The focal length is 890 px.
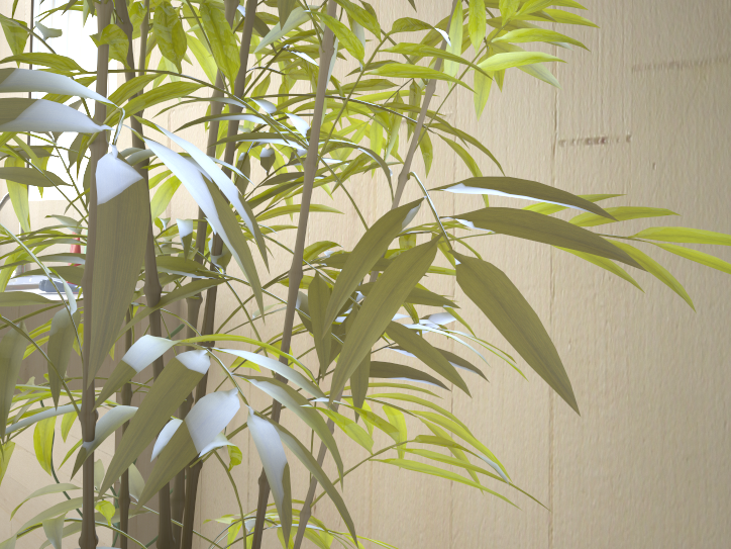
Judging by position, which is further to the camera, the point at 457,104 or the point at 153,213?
the point at 457,104

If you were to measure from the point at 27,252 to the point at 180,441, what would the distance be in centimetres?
30

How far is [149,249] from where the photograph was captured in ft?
2.34

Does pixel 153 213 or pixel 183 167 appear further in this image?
pixel 153 213

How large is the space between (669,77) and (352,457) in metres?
0.79

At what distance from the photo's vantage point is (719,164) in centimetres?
93

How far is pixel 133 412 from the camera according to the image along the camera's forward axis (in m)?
0.68

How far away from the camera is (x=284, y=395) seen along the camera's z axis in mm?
566

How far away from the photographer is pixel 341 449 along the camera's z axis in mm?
1477

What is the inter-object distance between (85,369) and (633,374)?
643mm

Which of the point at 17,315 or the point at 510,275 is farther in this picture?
the point at 17,315

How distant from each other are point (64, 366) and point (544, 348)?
0.35 metres

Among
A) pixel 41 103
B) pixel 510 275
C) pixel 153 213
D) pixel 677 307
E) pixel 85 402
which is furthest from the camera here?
pixel 510 275

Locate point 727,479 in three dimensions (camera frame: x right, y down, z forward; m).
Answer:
(0.38, 0.21, 0.94)

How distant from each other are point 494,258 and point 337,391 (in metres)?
0.76

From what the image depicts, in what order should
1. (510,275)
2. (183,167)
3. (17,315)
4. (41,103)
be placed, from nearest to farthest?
(41,103), (183,167), (510,275), (17,315)

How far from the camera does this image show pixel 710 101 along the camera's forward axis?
931 millimetres

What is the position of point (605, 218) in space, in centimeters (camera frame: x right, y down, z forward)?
(18, -4, 64)

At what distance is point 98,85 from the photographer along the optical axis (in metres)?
0.59

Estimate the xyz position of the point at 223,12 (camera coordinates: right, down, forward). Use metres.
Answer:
(-0.14, -0.25, 0.84)

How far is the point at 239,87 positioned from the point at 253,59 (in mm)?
953

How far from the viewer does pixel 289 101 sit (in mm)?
835

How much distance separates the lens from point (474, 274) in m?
0.48
